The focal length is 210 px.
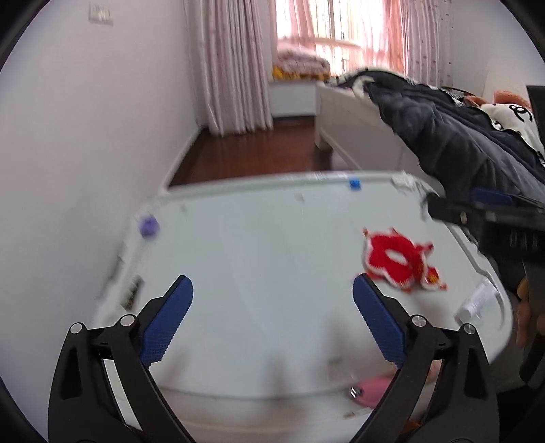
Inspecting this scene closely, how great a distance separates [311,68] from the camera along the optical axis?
155.8 centimetres

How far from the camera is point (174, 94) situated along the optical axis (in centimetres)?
108.4

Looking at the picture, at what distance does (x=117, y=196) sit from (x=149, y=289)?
1.737ft

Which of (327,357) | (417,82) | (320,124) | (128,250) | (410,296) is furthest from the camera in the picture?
(320,124)

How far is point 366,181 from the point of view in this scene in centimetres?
41.7

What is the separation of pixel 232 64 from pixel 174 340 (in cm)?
183.8

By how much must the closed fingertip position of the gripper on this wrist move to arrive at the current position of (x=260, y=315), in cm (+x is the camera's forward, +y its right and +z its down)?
(9.6, -1.6, 7.4)

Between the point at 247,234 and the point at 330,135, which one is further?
the point at 330,135

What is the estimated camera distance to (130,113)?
0.62 metres

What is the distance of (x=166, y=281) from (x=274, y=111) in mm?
1937

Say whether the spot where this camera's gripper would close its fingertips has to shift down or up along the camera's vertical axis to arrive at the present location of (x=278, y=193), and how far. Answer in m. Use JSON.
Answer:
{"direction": "up", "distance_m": 0.088}

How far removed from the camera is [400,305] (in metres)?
0.07

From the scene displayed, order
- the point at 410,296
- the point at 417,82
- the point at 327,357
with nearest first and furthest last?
the point at 327,357 < the point at 410,296 < the point at 417,82

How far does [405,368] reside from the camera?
0.04 meters

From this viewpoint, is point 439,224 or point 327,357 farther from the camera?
point 439,224

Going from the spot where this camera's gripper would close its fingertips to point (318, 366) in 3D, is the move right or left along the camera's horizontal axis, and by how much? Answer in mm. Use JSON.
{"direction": "right", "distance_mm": 46}

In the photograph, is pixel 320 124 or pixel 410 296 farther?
pixel 320 124

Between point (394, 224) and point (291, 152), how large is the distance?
3.970 feet

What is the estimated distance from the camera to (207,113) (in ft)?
5.34

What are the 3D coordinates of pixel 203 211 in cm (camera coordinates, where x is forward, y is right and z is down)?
(37.5, -13.1, -1.9)

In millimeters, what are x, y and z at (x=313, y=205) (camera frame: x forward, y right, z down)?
(367, 70, -28)

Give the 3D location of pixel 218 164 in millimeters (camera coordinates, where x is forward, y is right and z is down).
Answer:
(1366, -385, -393)

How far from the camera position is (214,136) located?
179.5 cm

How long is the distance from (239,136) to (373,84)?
1.33m

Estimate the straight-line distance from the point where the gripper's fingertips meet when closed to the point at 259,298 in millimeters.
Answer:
129

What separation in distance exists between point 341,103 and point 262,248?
0.94 meters

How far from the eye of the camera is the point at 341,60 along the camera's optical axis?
201.3 centimetres
